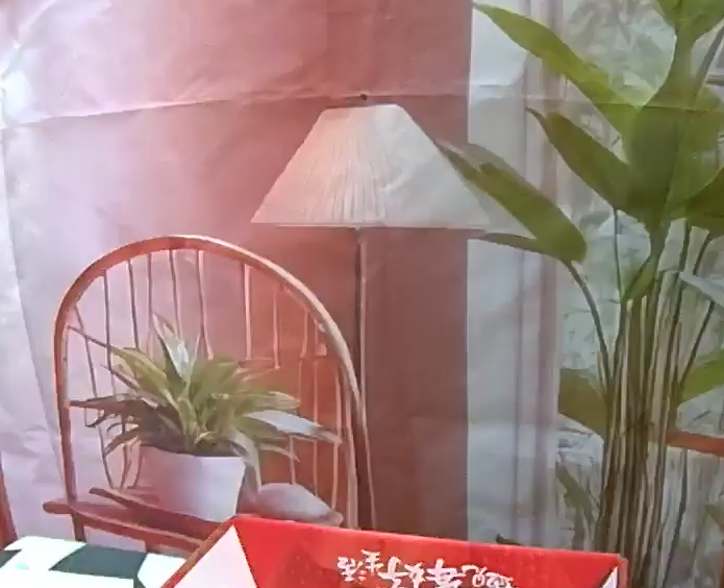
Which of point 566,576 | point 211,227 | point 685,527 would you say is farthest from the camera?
point 211,227

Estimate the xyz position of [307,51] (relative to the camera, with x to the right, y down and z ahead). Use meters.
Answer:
(-0.064, -0.255, 0.798)

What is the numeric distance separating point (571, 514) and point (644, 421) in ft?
0.455

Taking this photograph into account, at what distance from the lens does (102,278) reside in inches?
36.76

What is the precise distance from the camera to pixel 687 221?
2.367 feet

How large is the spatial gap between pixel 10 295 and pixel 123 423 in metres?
0.239

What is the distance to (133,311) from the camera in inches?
36.50

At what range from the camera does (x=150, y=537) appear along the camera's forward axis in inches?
38.82

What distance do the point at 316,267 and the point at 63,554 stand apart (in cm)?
43.9

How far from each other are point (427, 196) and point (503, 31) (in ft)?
0.605

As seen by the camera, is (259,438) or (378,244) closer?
(378,244)

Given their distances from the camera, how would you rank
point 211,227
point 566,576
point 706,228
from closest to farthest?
point 566,576 → point 706,228 → point 211,227

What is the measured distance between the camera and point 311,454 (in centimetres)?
89.6

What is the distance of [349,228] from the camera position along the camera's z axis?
82.4 cm

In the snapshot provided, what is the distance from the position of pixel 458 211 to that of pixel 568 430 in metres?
0.260

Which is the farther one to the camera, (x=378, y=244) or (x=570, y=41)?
(x=378, y=244)

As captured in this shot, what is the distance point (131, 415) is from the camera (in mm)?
960

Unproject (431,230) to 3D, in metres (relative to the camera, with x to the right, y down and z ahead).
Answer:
(0.070, -0.065, 0.799)

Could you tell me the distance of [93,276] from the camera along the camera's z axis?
3.076ft

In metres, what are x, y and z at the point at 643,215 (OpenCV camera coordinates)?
(0.274, -0.083, 0.734)

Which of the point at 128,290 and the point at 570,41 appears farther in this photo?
the point at 128,290

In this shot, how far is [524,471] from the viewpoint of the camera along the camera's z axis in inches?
32.64

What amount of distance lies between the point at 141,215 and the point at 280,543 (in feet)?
1.512
